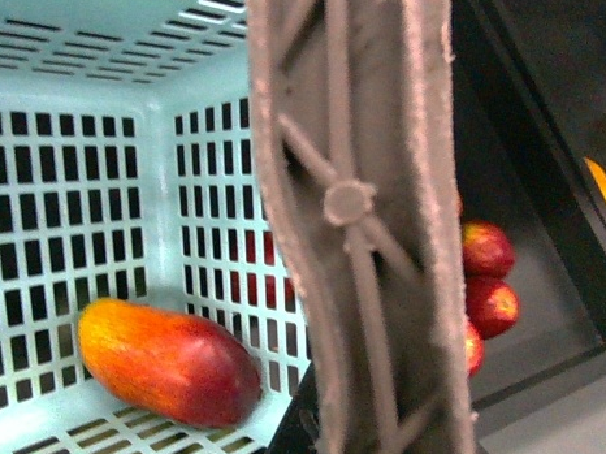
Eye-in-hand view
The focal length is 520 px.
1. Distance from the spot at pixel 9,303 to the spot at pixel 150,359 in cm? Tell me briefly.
The distance is about 9.4cm.
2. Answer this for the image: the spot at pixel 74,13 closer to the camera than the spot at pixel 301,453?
no
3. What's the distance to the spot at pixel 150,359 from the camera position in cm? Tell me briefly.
It's 28.1cm away.
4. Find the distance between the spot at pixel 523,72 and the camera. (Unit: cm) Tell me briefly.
Depth: 72.8cm.
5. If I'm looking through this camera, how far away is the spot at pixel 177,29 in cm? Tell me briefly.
The spot at pixel 177,29 sits about 24.6cm away.
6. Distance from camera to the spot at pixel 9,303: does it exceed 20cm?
yes
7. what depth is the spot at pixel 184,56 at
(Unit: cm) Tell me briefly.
I'd estimate 28.0cm.
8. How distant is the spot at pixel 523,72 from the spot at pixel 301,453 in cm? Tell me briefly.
Around 75.9cm.
